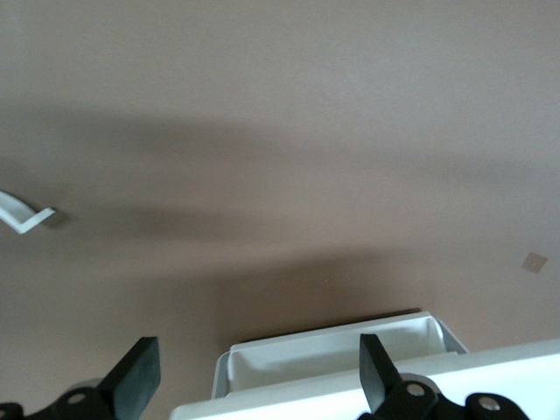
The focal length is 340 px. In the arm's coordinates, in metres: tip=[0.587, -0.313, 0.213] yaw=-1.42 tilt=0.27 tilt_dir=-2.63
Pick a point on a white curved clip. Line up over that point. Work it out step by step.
White curved clip: at (16, 213)
Going straight down, the gripper lands at: (253, 204)
Gap right in the picture ≈ -0.234 m
Gap up in the picture ≈ 0.006 m (as if seen from straight overhead; perspective puts the point's pixel below the landing spot)
Picture right, in the arm's axes = (cos(yaw), sin(yaw)) = (cos(-1.42), sin(-1.42)) = (0.150, -0.989)
Picture up, in the arm's axes = (-sin(yaw), cos(yaw)) = (0.989, 0.150)
Move = gap right * picture right + gap up * picture up = -0.234 * (0.150, -0.989) + 0.006 * (0.989, 0.150) = (-0.029, 0.232) m
New position = tip + move = (0.587, -0.313) + (-0.029, 0.232) = (0.558, -0.081) m
Distance to move = sqrt((-0.029)^2 + 0.232^2) = 0.234 m
Lined up before the move (within 0.02 m)? 0.234 >= 0.02, so no
